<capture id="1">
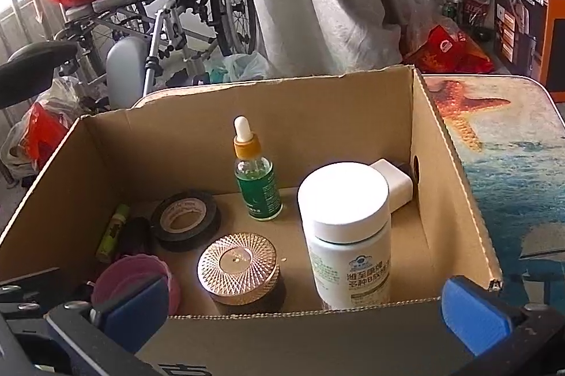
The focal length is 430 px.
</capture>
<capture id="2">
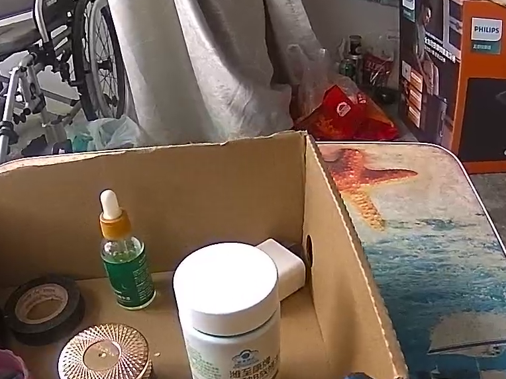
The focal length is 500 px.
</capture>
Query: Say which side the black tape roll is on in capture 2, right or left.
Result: left
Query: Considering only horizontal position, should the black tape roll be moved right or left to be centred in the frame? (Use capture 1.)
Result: right
